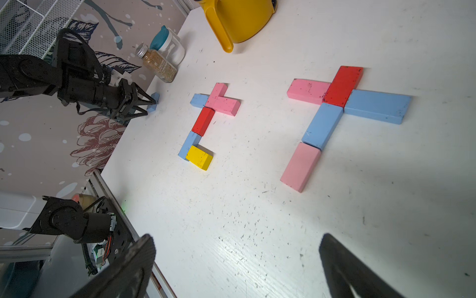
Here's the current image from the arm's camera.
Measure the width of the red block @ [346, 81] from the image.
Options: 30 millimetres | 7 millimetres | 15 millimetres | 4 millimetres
30 millimetres
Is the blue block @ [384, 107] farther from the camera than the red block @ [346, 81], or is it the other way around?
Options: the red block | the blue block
the red block
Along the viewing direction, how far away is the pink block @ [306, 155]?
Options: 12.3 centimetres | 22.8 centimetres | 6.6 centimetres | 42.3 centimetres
22.8 centimetres
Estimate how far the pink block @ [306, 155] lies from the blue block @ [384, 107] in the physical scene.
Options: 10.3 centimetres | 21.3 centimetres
10.3 centimetres
